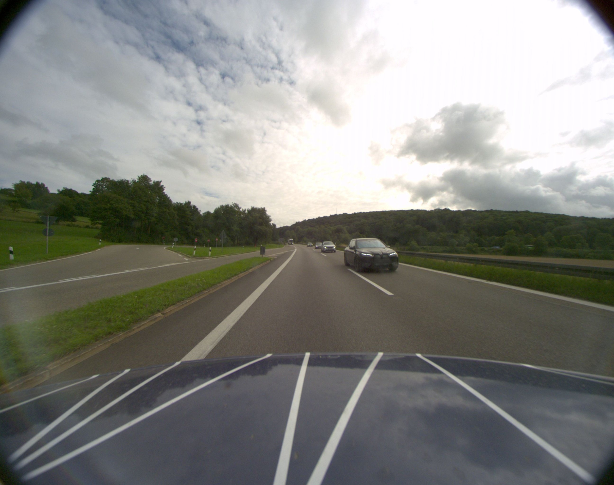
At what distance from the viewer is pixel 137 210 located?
5037 centimetres

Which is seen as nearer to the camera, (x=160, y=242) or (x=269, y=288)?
(x=269, y=288)

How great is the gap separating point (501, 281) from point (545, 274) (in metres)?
1.08

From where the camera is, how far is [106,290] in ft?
25.8

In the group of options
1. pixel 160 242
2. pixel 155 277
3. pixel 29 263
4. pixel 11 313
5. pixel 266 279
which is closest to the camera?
pixel 11 313

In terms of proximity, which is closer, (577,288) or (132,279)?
(577,288)

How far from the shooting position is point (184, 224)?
7908 cm

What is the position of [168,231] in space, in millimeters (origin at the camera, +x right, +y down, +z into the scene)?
(-48962, -4805, 75689)

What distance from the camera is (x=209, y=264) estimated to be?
1686cm

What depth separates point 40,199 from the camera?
74821mm

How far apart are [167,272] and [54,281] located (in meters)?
4.22

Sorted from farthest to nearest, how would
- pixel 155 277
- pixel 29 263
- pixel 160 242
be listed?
pixel 160 242 > pixel 29 263 > pixel 155 277

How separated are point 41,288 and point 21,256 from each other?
15077mm

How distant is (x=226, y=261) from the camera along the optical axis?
781 inches

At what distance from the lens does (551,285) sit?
5964 millimetres

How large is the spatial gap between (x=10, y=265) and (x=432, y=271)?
78.4ft

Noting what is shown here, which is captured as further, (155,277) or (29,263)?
(29,263)

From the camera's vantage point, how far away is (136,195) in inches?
2092

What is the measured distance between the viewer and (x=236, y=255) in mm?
27194

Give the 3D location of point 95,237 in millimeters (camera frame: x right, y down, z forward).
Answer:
(-44418, -1500, 44990)

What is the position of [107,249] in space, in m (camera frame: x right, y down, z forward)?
(-27.33, 0.61, 29.44)

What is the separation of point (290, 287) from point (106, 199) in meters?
57.4

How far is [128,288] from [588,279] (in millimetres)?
14300
